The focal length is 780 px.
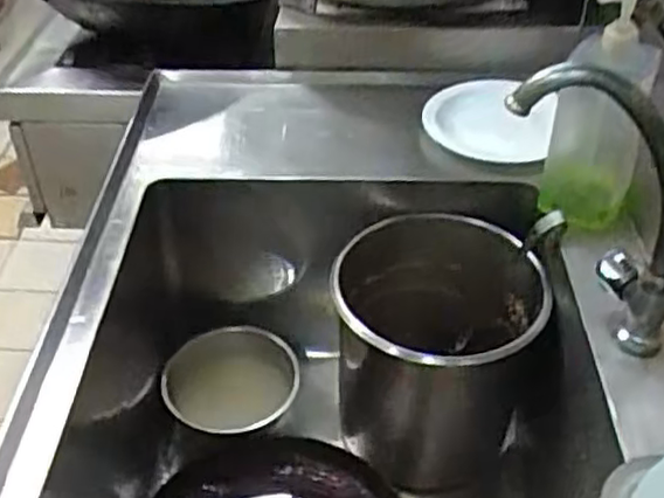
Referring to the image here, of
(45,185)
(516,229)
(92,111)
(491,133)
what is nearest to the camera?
(516,229)

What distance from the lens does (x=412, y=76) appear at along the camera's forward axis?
112.8 centimetres

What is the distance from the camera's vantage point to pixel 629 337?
0.713 meters

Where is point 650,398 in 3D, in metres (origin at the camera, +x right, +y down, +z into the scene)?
(0.284, 0.133, 0.699)

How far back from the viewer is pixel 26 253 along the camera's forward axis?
2251 millimetres

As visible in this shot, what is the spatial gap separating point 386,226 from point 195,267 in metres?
0.270

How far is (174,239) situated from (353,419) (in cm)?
33.2

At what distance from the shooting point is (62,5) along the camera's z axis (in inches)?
45.60

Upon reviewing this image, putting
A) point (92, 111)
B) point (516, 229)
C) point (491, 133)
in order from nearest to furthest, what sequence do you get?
point (516, 229) → point (491, 133) → point (92, 111)

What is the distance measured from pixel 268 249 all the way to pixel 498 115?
1.165 feet

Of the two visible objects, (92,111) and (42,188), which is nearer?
(92,111)

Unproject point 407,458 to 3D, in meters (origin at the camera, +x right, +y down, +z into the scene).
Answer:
(0.094, 0.262, 0.968)

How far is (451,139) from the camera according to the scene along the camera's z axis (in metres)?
1.058

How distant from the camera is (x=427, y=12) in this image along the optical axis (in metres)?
1.115

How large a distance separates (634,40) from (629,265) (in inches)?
8.85

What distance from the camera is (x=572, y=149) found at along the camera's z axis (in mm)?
857

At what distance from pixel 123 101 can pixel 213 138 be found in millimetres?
240

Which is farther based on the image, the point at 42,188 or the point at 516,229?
the point at 42,188

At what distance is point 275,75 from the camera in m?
1.139

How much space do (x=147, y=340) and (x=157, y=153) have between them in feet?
0.813

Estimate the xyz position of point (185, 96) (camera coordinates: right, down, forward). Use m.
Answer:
(-0.215, -0.223, 1.133)

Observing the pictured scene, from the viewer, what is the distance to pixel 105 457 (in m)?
0.960

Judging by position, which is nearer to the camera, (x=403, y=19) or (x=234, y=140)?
(x=234, y=140)
